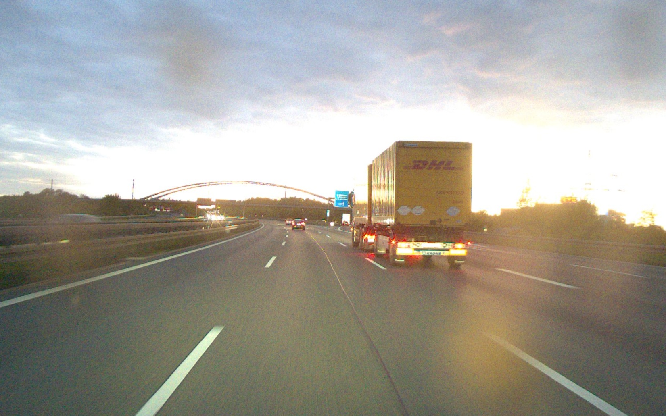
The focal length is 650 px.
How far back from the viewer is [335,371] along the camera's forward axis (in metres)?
6.42

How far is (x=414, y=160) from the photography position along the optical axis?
20.1 meters

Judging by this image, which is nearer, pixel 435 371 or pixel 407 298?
pixel 435 371

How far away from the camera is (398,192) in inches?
810

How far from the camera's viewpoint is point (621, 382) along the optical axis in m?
6.09

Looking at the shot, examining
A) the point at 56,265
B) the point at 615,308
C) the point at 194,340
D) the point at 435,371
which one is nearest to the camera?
the point at 435,371

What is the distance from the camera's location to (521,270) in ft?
64.8

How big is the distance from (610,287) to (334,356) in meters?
10.1

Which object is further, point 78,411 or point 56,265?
point 56,265

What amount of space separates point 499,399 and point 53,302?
833cm

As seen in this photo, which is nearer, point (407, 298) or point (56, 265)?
point (407, 298)

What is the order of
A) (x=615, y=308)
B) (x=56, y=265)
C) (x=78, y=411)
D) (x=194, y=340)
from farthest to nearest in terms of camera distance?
(x=56, y=265) > (x=615, y=308) > (x=194, y=340) > (x=78, y=411)

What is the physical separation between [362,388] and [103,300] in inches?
282

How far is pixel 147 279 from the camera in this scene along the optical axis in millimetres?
15696

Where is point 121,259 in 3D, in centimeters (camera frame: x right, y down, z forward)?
(-681, 159, 2087)

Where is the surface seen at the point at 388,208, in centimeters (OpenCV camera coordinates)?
(197, 0, 2306)

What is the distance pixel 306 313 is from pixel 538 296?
5.20 m

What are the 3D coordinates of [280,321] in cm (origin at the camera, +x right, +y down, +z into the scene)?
(-78, 161, 962)

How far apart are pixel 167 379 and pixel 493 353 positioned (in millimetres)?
3656

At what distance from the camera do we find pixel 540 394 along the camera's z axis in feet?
18.7

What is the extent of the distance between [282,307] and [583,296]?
6177mm

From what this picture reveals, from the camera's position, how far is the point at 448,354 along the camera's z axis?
7.42m

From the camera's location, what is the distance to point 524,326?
939cm
